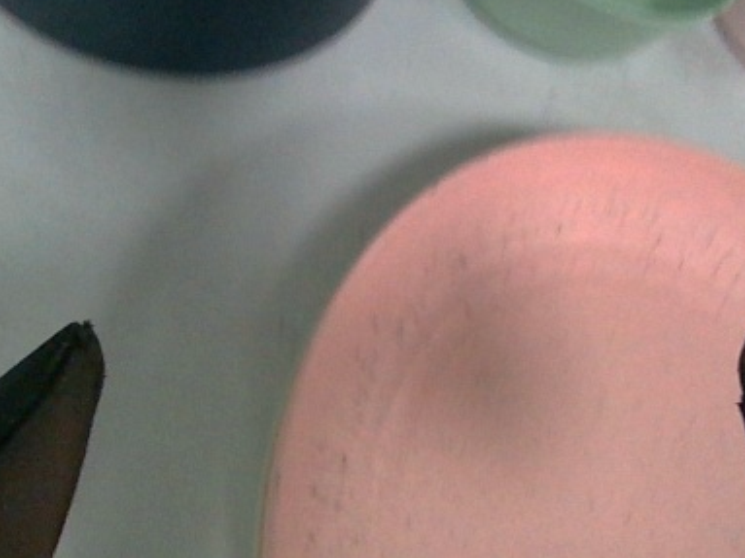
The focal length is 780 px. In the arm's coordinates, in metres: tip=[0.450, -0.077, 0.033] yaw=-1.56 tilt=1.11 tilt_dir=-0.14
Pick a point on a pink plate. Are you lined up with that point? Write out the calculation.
Pink plate: at (514, 442)
Spot straight below the gripper: (224, 480)
Offset right in the picture ≈ 0.078 m
Offset up in the picture ≈ 0.014 m
Picture right, in the arm's axes = (cos(yaw), sin(yaw)) = (cos(-1.56), sin(-1.56)) = (0.011, -1.000)
Picture up, in the arm's axes = (-sin(yaw), cos(yaw)) = (1.000, 0.011)
Move = offset right × picture right + offset up × picture up = 0.078 × (0.011, -1.000) + 0.014 × (1.000, 0.011) = (0.015, -0.078) m
New position = tip + move = (0.450, -0.077) + (0.015, -0.078) = (0.465, -0.155) m
Length of the move = √(0.015² + (-0.078)²) = 0.079 m
Lined up (within 0.02 m)? 0.079 ≥ 0.02, so no
